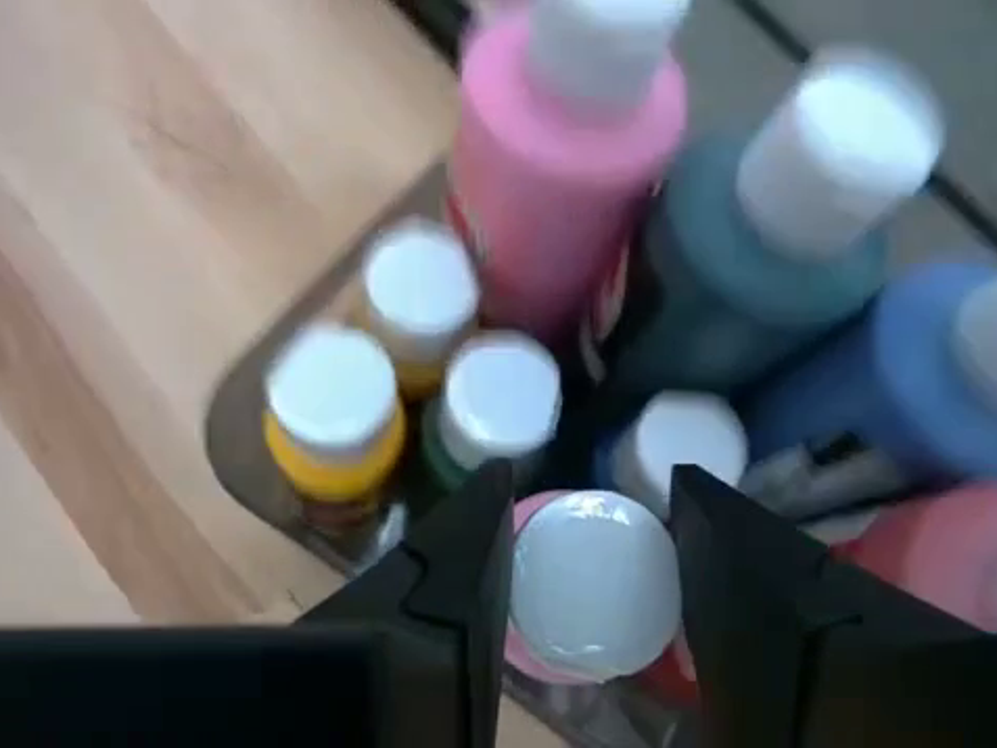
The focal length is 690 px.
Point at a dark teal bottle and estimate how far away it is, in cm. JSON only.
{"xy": [753, 266], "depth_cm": 13.3}
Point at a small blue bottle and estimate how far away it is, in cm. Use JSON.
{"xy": [949, 393], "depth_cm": 13.1}
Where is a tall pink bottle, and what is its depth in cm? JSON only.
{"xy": [573, 86], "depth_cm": 13.0}
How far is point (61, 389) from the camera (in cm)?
23.0
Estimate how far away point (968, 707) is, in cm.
4.2
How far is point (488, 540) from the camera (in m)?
0.077
